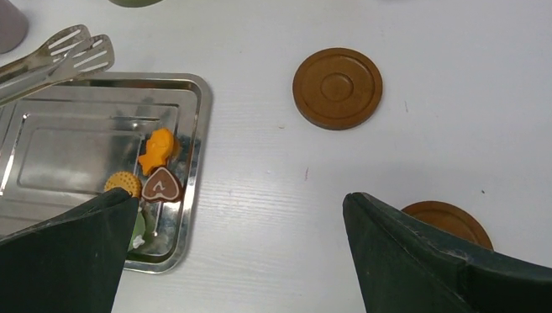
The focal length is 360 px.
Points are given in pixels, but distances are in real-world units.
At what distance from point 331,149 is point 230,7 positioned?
0.258 meters

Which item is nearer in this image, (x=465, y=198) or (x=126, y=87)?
(x=465, y=198)

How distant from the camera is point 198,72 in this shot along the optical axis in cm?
49.3

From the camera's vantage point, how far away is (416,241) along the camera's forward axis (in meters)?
0.094

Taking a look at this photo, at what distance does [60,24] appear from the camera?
542mm

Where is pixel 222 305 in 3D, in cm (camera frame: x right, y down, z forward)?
(-6.1, 16.6, 40.5)

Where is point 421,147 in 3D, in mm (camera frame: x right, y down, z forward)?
(167, -11, 436)

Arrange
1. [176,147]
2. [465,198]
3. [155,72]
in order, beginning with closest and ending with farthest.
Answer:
[465,198]
[176,147]
[155,72]

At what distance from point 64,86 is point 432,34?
51.4 cm

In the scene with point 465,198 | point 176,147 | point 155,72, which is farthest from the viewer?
point 155,72

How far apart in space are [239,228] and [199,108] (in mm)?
162

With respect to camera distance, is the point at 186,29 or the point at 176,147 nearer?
the point at 176,147

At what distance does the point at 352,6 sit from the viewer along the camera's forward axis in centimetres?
49.9

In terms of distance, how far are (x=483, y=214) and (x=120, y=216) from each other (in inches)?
15.69

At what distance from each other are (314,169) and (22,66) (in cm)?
32.8

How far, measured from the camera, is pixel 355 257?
0.459 feet

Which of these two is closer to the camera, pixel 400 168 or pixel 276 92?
pixel 400 168

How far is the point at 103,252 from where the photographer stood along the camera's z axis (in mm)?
113

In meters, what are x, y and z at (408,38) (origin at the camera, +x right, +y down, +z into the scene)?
(0.169, -0.152, 0.478)

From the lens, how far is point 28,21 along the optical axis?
55.1 cm

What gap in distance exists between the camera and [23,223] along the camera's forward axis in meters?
0.452

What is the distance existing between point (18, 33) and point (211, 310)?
0.511 metres

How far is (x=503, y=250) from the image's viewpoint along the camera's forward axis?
15.68 inches
